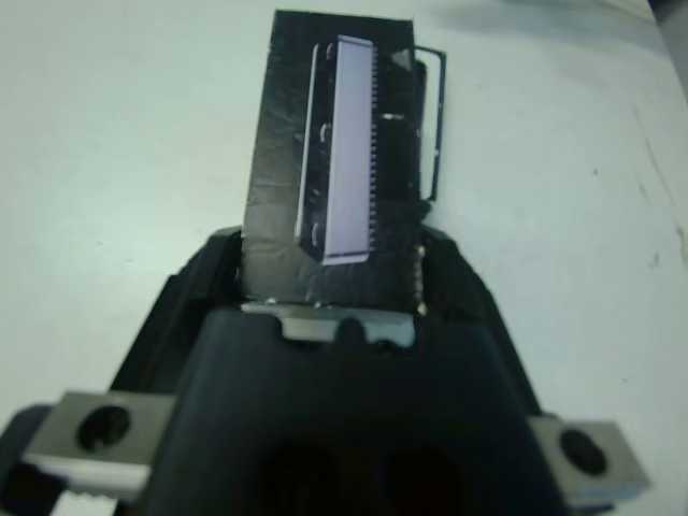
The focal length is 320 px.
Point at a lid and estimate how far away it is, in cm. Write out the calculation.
Pixel: (333, 161)
Endpoints: (253, 155), (419, 167)
Apparent size = √((419 − 253)² + (167 − 155)²) = 166 px
Real size ≈ 5.5 cm
Depth = focal length × real size / apparent size = 320 × 5.5 / 166 = 10.6 cm
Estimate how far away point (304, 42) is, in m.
0.120
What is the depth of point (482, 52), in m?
0.222
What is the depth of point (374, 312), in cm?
9.2
